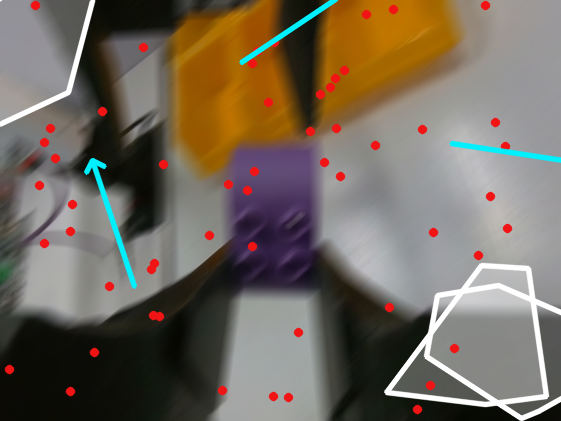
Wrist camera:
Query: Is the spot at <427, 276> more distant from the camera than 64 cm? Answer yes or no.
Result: No
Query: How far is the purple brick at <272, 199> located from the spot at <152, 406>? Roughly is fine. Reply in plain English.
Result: The direct distance between the purple brick at <272, 199> and the spot at <152, 406> works out to 7 cm.
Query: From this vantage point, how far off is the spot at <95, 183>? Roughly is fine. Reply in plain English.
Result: The photo places the spot at <95, 183> at a depth of 53 cm.
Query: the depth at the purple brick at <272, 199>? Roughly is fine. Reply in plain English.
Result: The distance between the lens and the purple brick at <272, 199> is 12 cm.
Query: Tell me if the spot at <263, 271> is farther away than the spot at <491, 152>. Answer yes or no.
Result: No
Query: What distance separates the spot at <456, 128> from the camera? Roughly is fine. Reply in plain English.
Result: The estimated depth of the spot at <456, 128> from the camera is 35 cm.
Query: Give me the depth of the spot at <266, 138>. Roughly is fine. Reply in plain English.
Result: The scene depth at the spot at <266, 138> is 45 cm.
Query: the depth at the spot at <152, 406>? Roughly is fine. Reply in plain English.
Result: The camera is separated from the spot at <152, 406> by 6 cm.
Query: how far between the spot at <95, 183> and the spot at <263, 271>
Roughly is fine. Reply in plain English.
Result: A straight line from the spot at <95, 183> to the spot at <263, 271> would be 49 cm long.
